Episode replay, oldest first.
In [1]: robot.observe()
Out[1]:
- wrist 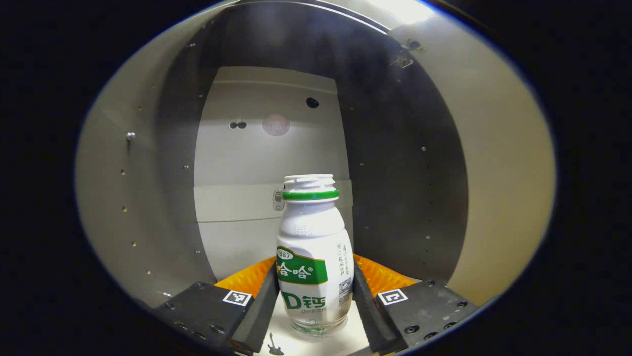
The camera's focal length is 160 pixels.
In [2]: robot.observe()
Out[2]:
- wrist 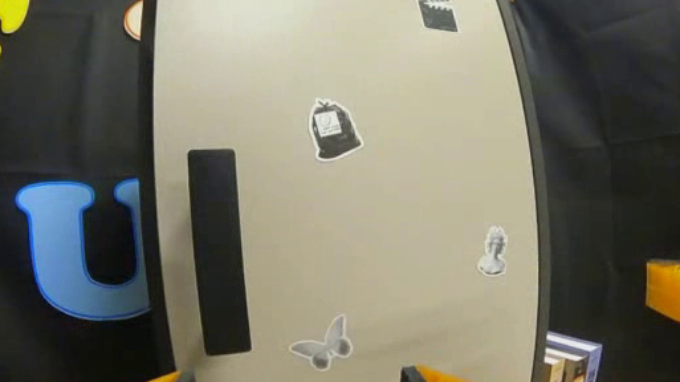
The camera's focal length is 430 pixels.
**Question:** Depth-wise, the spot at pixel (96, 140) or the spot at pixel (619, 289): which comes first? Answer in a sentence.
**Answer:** Comparing how far the spot at pixel (96, 140) and the spot at pixel (619, 289) are from the camera, the nearer is the spot at pixel (96, 140).

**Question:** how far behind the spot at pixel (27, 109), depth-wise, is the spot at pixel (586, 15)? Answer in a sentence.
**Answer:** The depth gap between the spot at pixel (27, 109) and the farther spot at pixel (586, 15) is 261 mm.

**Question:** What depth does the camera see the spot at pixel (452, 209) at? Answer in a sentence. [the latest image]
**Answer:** The range from the camera to the spot at pixel (452, 209) is 347 mm.

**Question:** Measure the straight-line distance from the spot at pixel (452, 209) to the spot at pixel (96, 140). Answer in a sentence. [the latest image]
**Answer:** The segment joining the spot at pixel (452, 209) and the spot at pixel (96, 140) has a length of 685 mm.

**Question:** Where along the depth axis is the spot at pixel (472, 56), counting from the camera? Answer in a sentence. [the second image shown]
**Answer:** The picture puts the spot at pixel (472, 56) at a depth of 371 mm.

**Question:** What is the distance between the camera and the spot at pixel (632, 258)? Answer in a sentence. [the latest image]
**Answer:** The range from the camera to the spot at pixel (632, 258) is 866 mm.

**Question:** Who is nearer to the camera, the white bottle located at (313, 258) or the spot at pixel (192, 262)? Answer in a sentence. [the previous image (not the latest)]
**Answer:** Between the white bottle located at (313, 258) and the spot at pixel (192, 262), the one closer to the camera is the white bottle located at (313, 258).

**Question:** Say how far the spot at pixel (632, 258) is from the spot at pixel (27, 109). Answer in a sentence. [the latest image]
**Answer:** The Euclidean distance from the spot at pixel (632, 258) to the spot at pixel (27, 109) measures 1411 mm.

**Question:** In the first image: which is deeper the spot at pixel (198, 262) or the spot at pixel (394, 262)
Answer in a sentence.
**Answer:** Of the two, the spot at pixel (198, 262) and the spot at pixel (394, 262), the farther is the spot at pixel (394, 262).

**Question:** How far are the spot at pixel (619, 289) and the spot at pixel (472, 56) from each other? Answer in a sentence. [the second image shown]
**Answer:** In the real scene, the spot at pixel (619, 289) and the spot at pixel (472, 56) are separated by 891 mm, point to point.

